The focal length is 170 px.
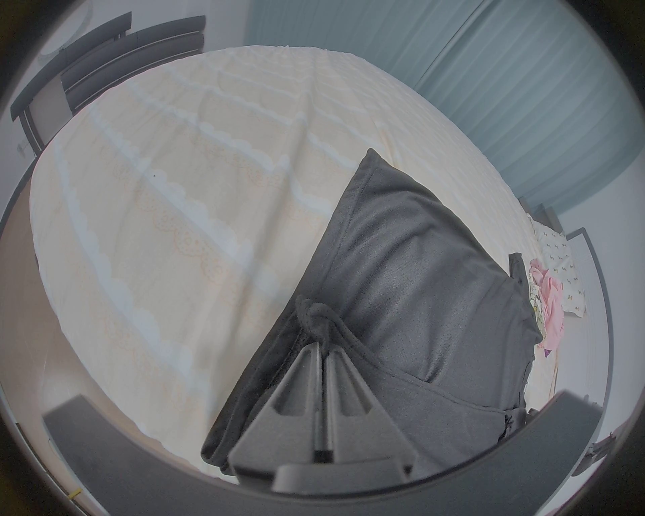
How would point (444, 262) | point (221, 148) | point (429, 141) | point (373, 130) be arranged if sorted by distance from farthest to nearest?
point (429, 141) > point (373, 130) > point (444, 262) > point (221, 148)

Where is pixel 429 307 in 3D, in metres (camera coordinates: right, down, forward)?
(0.094, 0.042, 0.134)

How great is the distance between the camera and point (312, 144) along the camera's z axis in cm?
17.1

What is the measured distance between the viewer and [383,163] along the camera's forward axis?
176 mm

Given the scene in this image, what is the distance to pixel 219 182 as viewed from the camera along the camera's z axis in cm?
12.1

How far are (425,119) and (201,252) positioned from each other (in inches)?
26.70

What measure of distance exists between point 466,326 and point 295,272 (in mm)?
179

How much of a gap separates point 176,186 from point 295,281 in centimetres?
12.1

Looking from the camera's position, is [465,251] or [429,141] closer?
[465,251]

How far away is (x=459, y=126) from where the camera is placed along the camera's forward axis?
86.5cm

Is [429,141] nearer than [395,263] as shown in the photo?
No

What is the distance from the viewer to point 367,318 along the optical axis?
4.51 inches

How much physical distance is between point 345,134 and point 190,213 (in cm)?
20.7

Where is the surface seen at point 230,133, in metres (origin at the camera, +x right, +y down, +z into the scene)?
(-0.094, -0.129, 0.144)

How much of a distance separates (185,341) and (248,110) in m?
0.250

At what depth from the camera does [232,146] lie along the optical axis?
0.139 metres

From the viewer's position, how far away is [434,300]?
0.454 ft

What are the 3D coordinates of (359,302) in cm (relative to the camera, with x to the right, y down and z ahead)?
(2.7, 3.0, 11.7)

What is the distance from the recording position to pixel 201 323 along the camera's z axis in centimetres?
8.6

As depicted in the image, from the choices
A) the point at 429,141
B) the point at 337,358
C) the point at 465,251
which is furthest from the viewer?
the point at 429,141

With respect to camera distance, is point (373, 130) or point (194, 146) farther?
point (373, 130)

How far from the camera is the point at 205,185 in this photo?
0.381 ft

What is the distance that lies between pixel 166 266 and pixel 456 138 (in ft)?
2.934
